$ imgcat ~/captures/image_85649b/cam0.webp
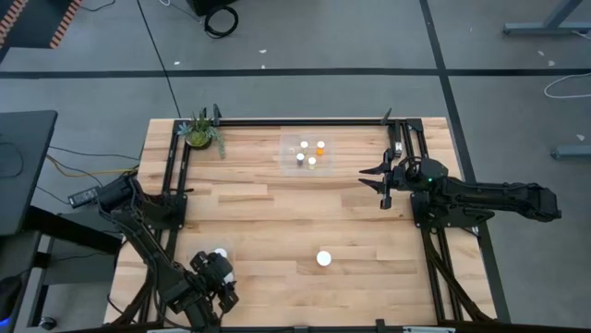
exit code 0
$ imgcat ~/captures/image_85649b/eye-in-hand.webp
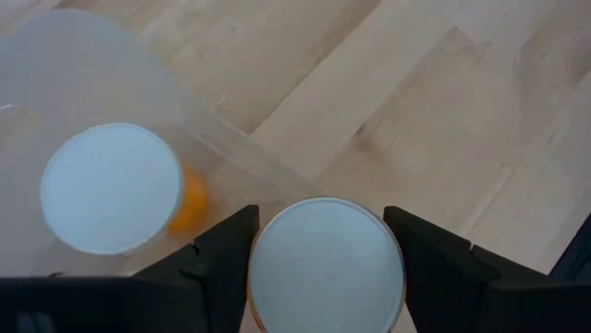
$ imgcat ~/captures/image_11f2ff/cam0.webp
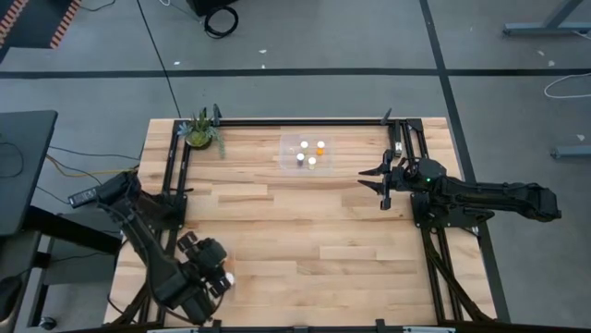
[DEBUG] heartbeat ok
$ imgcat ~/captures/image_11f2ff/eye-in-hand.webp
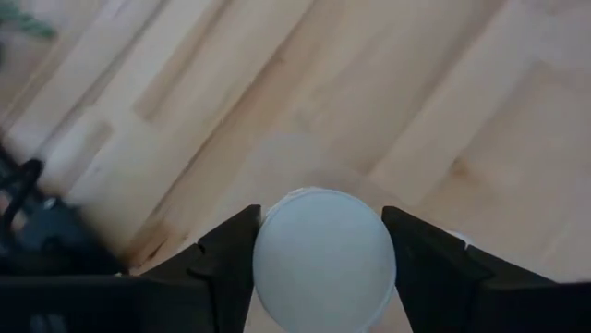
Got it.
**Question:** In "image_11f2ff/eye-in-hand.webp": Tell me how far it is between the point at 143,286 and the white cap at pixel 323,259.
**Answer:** 2.4 inches or so.

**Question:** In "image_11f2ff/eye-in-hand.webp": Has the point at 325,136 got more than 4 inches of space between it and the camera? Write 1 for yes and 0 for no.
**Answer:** 1

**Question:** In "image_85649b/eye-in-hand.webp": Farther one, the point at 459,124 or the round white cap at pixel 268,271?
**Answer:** The point at 459,124, I'd say.

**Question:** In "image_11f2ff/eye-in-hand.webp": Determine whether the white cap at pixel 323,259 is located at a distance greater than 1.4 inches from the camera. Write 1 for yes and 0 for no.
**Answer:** 1

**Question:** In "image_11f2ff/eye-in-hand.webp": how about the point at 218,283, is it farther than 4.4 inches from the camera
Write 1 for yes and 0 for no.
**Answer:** 0

